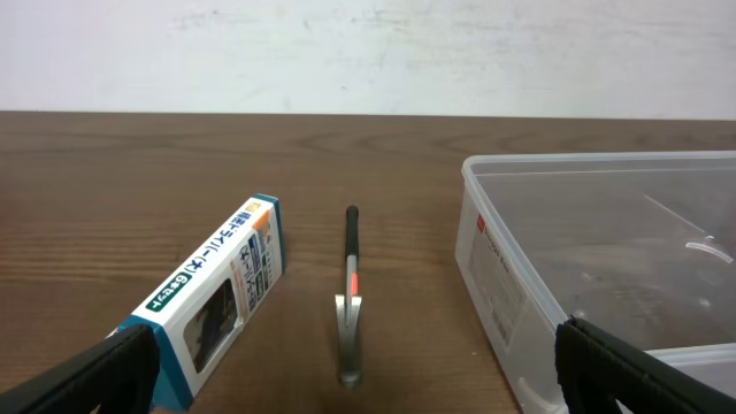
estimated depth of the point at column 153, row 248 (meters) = 0.343
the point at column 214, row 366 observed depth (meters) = 0.251
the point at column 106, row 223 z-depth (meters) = 0.369
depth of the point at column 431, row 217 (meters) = 0.403
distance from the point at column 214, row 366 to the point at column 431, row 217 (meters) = 0.248
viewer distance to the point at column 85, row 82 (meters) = 0.550
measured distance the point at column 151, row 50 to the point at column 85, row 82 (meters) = 0.119
